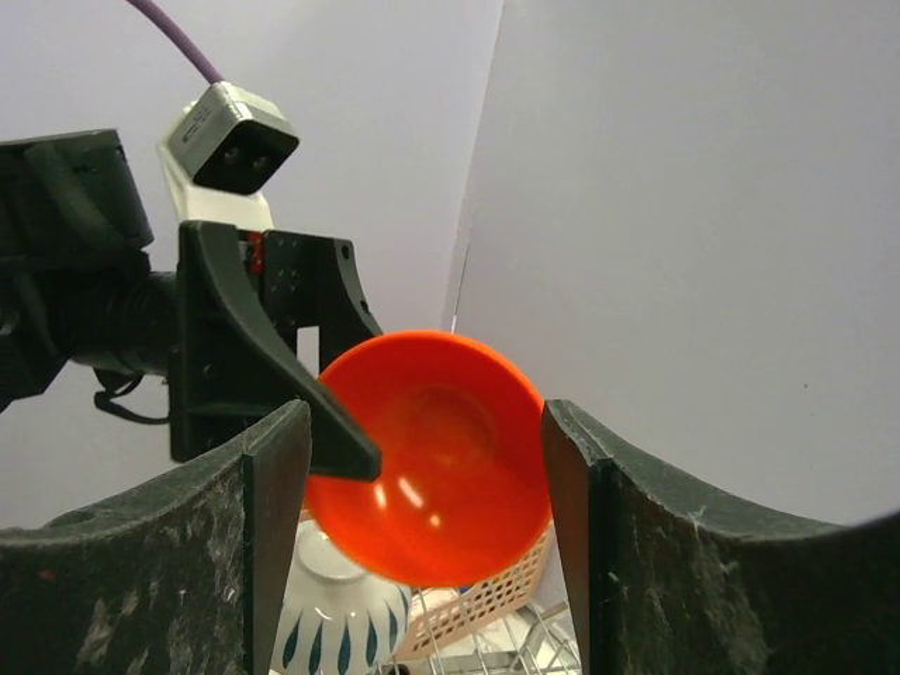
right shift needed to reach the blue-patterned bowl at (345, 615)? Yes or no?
No.
